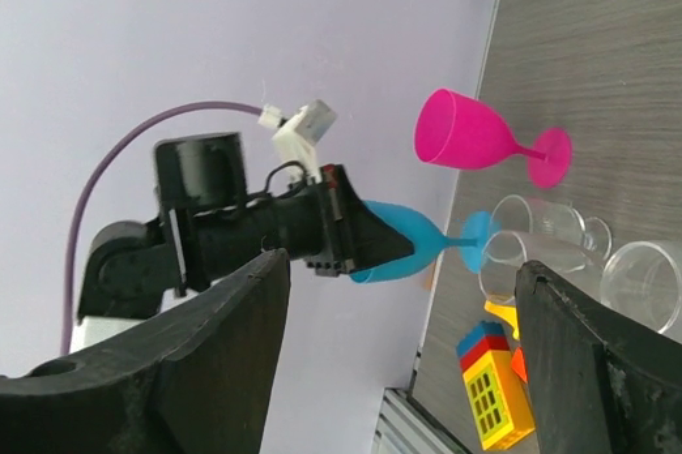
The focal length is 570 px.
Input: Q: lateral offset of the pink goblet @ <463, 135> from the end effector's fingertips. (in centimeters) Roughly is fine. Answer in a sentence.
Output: With respect to the gripper tips, the lateral displacement of the pink goblet @ <463, 135> is 6 cm right.
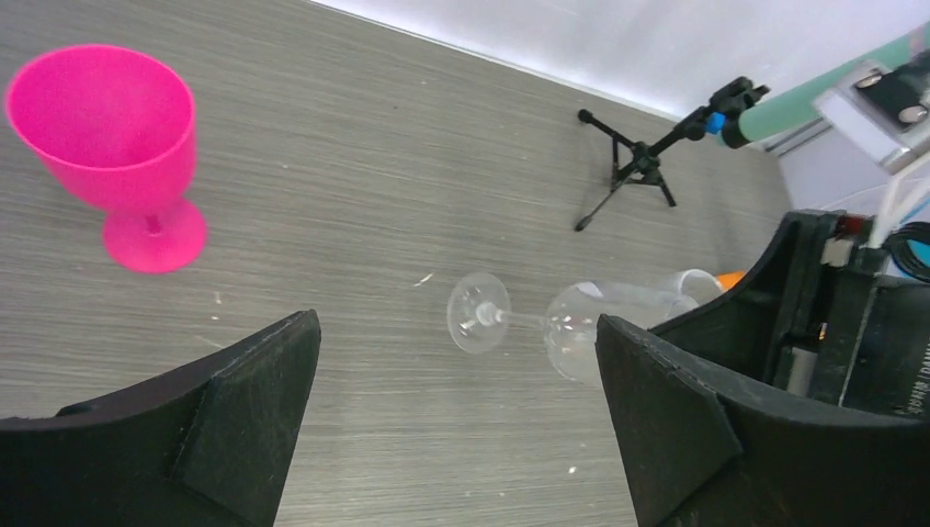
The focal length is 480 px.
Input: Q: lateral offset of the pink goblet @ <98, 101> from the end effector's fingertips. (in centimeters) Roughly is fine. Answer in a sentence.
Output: With respect to the gripper tips, the lateral displacement of the pink goblet @ <98, 101> is 22 cm left.
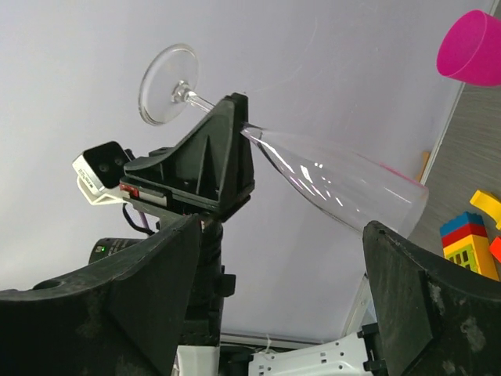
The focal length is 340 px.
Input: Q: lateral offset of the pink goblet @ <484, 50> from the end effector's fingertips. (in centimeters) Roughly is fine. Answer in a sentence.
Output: With respect to the gripper tips, the lateral displacement of the pink goblet @ <484, 50> is 23 cm right.
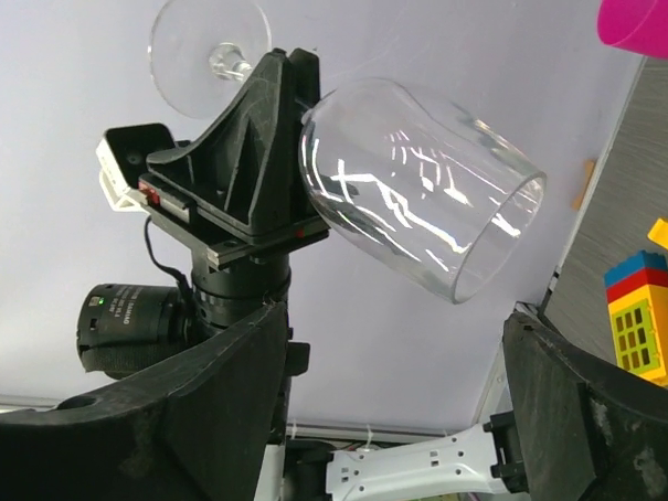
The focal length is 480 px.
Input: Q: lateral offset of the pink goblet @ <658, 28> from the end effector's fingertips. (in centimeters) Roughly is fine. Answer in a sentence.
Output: With respect to the gripper tips, the lateral displacement of the pink goblet @ <658, 28> is 20 cm right.
